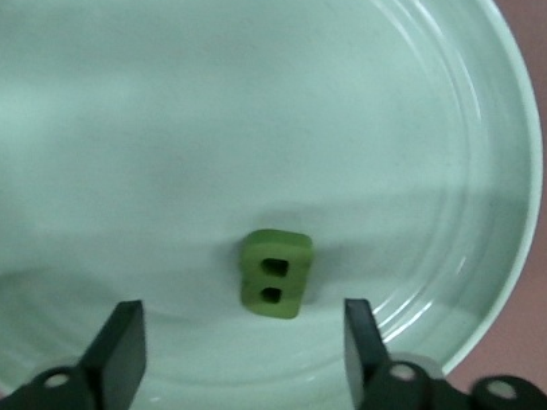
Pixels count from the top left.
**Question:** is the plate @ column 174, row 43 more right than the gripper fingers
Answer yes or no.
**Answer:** no

